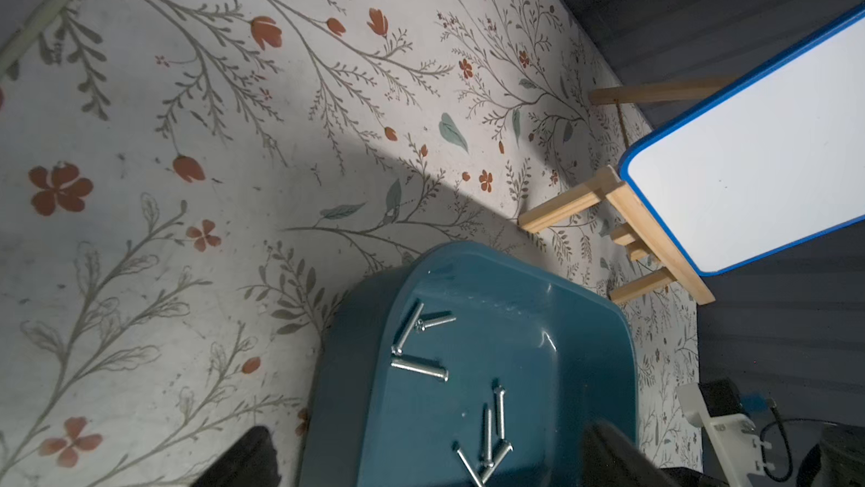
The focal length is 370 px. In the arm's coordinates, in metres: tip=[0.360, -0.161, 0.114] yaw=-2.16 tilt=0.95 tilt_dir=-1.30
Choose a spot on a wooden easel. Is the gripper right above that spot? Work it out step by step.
Wooden easel: pixel (642, 236)
Spot straight below the gripper: (354, 416)
Offset right in the picture ≈ 0.229 m
Offset up in the picture ≈ 0.082 m
Picture right, in the arm's axes = (cos(yaw), sin(yaw)) = (cos(-2.16), sin(-2.16)) = (-0.556, -0.831)
Picture up, in the arm's axes = (-sin(yaw), cos(yaw)) = (0.831, -0.556)
Move = offset right × picture right + offset up × picture up = 0.229 × (-0.556, -0.831) + 0.082 × (0.831, -0.556) = (-0.059, -0.236) m
Goal = tip + move = (0.360, -0.161) + (-0.059, -0.236) = (0.301, -0.397) m
Length of the move = √((-0.059)² + (-0.236)²) = 0.243 m
Lined up (within 0.02 m)? 0.243 ≥ 0.02, so no
